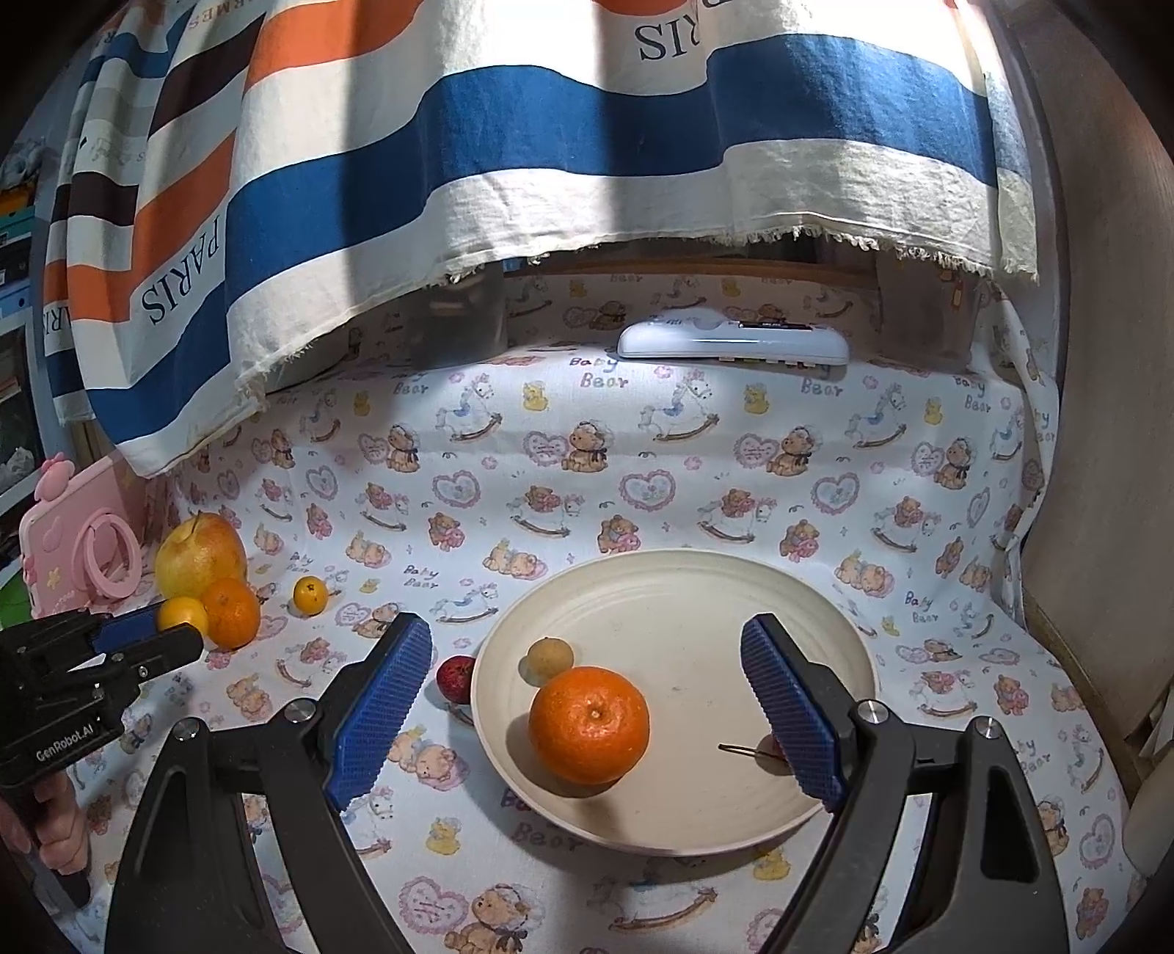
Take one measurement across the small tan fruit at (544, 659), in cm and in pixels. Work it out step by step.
Physical size ≈ 2.5 cm
Endpoints: (527, 669), (570, 645)
Size in the image = √((570 - 527)² + (669 - 645)²) = 49 px
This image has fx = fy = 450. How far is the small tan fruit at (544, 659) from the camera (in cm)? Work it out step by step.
Distance from the camera = focal length · physical size / size in the image = 450 · 2.5 / 49 = 23.0 cm
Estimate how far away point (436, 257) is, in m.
0.197
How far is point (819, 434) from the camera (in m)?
0.251
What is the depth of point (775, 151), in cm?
15.7
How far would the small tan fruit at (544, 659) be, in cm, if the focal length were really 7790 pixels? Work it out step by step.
Distance from the camera = focal length · physical size / size in the image = 7790 · 2.5 / 49 = 397.4 cm
